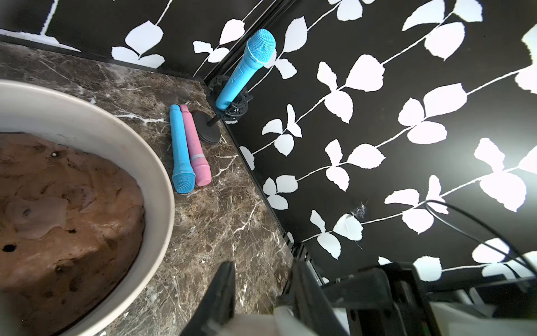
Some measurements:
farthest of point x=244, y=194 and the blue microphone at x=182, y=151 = Point x=244, y=194
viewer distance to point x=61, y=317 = 6.5 in
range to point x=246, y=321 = 2.5 in
